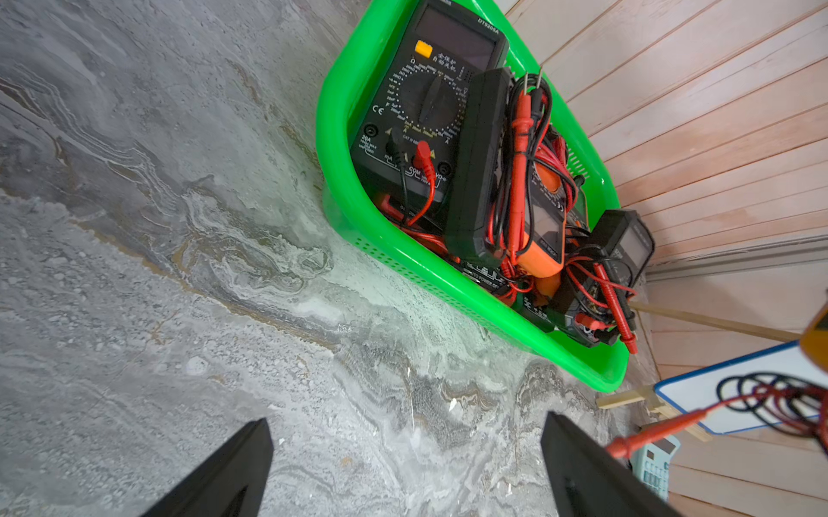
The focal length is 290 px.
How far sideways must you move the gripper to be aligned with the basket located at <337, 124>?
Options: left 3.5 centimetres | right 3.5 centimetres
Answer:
left 3.5 centimetres
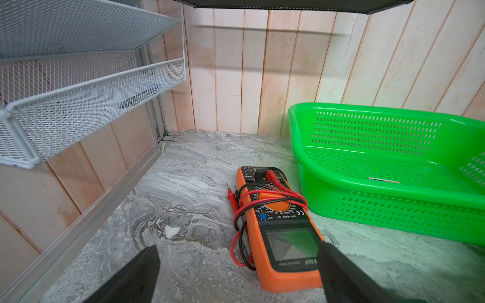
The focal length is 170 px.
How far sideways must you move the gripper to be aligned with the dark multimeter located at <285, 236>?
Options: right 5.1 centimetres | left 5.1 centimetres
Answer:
right 5.1 centimetres
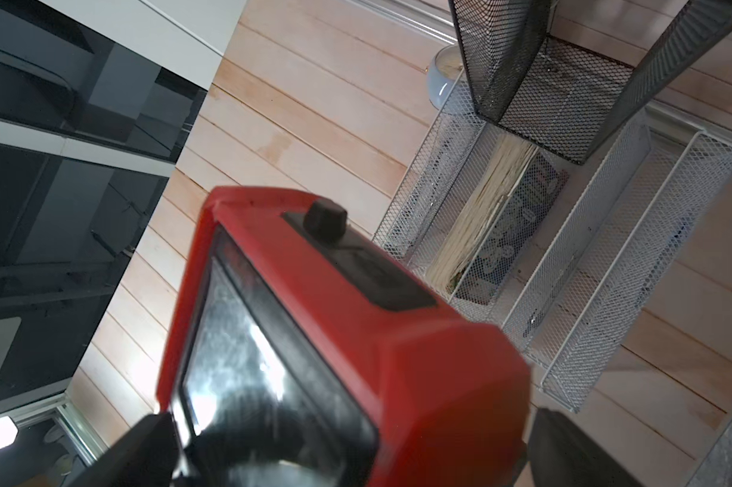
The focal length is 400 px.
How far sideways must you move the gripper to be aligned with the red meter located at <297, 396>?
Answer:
left 1.0 centimetres
